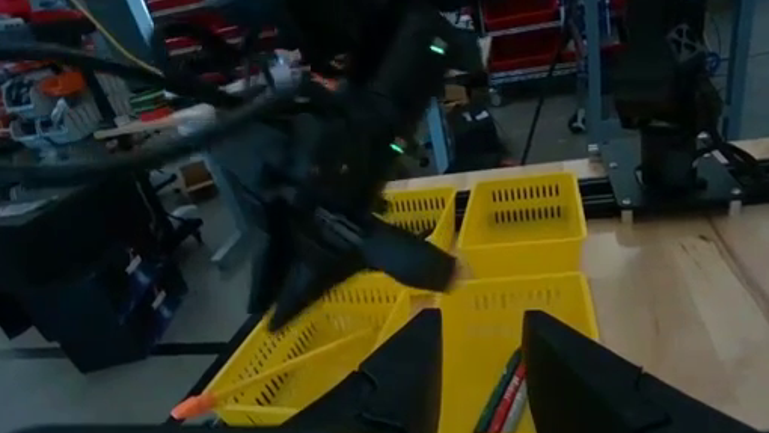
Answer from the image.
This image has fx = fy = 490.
The straight-line distance between the gripper tips and the yellow bin at (484, 307) is 27.8 cm.
